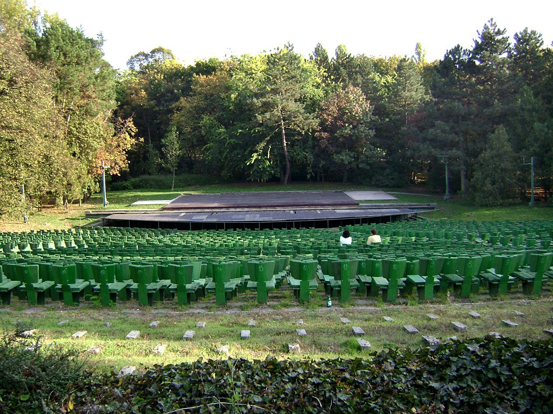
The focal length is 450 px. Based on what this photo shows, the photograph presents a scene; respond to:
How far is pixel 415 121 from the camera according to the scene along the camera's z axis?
43781 mm

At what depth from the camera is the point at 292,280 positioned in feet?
28.4

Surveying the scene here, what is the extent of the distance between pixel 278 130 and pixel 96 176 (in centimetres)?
1970

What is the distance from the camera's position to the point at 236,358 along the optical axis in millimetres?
4043

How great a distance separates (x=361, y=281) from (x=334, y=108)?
4107 centimetres

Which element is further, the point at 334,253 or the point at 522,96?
the point at 522,96

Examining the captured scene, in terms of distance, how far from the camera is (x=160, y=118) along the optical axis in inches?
2282

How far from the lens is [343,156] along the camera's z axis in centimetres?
4697

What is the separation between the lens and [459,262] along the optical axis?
28.6ft

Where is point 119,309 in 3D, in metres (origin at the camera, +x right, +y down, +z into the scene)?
(-2.95, 1.94, 8.46)

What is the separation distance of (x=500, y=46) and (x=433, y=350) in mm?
38420

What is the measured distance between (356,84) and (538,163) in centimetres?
2718

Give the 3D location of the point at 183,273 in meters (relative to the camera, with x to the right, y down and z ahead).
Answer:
(-1.71, 1.23, 8.32)

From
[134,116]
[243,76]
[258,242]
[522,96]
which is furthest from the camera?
[134,116]

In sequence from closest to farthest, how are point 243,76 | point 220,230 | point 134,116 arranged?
1. point 220,230
2. point 243,76
3. point 134,116

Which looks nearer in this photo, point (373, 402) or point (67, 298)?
point (373, 402)

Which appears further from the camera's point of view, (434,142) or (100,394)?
(434,142)

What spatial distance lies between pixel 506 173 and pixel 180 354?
30088 millimetres

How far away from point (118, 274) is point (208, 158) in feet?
142

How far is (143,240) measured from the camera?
17.5 meters

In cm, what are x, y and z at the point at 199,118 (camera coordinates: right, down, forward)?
(-935, -1079, 5462)

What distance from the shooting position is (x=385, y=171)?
48750mm

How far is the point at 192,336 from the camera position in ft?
20.0
